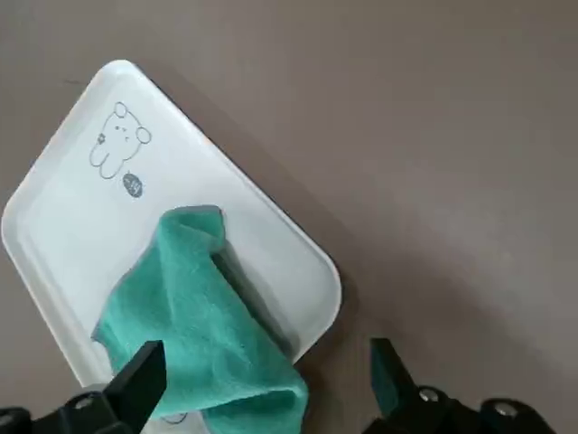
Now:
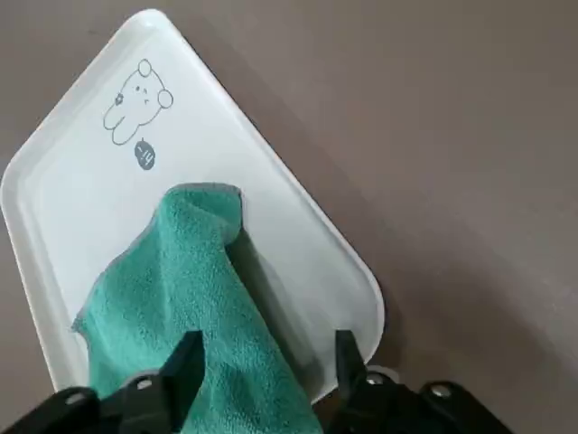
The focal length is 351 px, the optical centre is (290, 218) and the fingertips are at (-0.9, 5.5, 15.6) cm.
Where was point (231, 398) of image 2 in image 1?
[228, 368]
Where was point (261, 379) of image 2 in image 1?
[249, 351]
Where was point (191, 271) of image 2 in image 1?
[187, 278]
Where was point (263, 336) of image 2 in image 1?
[247, 320]
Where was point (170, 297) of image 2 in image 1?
[173, 299]
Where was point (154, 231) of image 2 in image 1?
[154, 249]
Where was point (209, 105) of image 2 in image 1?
[183, 138]
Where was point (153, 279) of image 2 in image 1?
[158, 287]
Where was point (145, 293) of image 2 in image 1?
[153, 298]
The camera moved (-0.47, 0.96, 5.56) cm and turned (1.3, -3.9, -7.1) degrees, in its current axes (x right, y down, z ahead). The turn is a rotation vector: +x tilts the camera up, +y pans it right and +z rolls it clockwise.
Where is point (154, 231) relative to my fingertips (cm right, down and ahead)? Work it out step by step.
Same point in image 1: (154, 249)
Lens distortion: small
Without the rotation = (154, 249) rotated by (-1.3, 3.9, 7.1) degrees = (177, 241)
Shift in x = 177 - 154 = 23 px
Pixels from centre = 177 - 290 = -113 px
Depth = (focal length × move right - pixels from centre × move ahead) / shift = (351 × (-0.47) - (-113) × 5.56) / 23 = (-164.97 - (-628.28)) / 23 = 463.31 / 23 = 20.1 cm
Right of the camera = (x - centre x) × depth / focal length = (154 - 290) × 20.1 / 351 = -7.8 cm
Down from the camera = (y - centre y) × depth / focal length = (231 - 218) × 20.1 / 351 = 0.7 cm
From the fingertips = (right, down, depth) - fingertips = (-7.8, 0.7, 20.1) - (-0.9, 5.5, 15.6) = (-6.9, -4.8, 4.5) cm
Would closing now pinch that exact spot? no
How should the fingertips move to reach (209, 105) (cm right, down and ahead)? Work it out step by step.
Same point in image 1: (183, 138)
Lens distortion: small
Without the rotation = (183, 138) rotated by (-1.3, 3.9, 7.1) degrees = (219, 137)
Shift in y = 137 - 105 = 32 px
Pixels from centre = 137 - 218 = -81 px
Depth = (focal length × move down - pixels from centre × move ahead) / shift = (351 × 0.96 - (-81) × 5.56) / 32 = (336.96 - (-450.36)) / 32 = 787.32 / 32 = 24.6 cm
Right of the camera = (x - centre x) × depth / focal length = (209 - 290) × 24.6 / 351 = -5.7 cm
Down from the camera = (y - centre y) × depth / focal length = (105 - 218) × 24.6 / 351 = -7.9 cm
From the fingertips = (right, down, depth) - fingertips = (-5.7, -7.9, 24.6) - (-0.9, 5.5, 15.6) = (-4.8, -13.4, 9.0) cm
Would closing now pinch that exact spot? no
